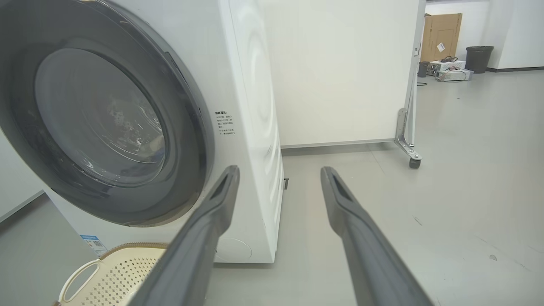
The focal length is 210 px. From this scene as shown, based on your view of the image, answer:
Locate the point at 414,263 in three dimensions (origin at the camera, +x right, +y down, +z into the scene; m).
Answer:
(0.391, 0.261, 0.561)

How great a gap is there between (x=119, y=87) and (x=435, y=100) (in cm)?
222.6

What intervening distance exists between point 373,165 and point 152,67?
96.4 centimetres

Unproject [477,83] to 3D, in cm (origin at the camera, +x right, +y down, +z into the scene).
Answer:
(221.3, -91.4, 215.5)

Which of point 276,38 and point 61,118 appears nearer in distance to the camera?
point 61,118

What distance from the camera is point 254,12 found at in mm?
495

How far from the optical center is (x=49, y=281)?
63.3cm

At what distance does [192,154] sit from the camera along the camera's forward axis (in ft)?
1.256

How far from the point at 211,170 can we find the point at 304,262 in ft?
1.299

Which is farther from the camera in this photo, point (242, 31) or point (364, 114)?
point (364, 114)

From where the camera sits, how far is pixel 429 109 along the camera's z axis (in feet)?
5.205

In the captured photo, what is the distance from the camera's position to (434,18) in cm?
246.3

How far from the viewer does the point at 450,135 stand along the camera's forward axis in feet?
3.845

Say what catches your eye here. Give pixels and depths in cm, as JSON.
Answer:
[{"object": "dark bin", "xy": [477, 58], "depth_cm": 234.9}, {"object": "cardboard box", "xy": [440, 36], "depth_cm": 255.8}, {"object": "basket", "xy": [106, 255], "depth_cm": 52.6}, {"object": "washing machine", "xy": [250, 106], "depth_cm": 43.1}, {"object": "castered metal leg", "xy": [402, 137], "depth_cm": 101.4}]

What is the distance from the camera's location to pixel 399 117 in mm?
963

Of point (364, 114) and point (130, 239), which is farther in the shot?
point (364, 114)

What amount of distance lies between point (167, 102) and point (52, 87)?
26.6 centimetres

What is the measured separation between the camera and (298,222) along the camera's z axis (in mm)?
750
